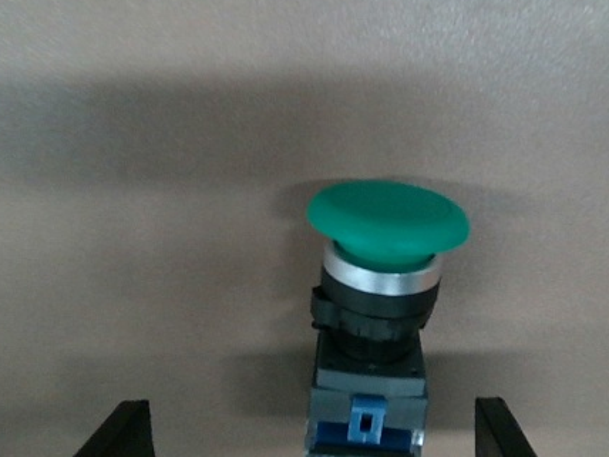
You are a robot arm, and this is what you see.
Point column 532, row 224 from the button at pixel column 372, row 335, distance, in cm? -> Around 5.9 centimeters
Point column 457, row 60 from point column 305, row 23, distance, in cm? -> Around 4.1 centimeters
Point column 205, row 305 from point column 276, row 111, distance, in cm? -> Around 6.2 centimeters
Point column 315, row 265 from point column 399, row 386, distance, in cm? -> Around 4.4 centimeters
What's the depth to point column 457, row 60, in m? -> Around 0.140 meters
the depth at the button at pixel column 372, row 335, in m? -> Around 0.132 meters
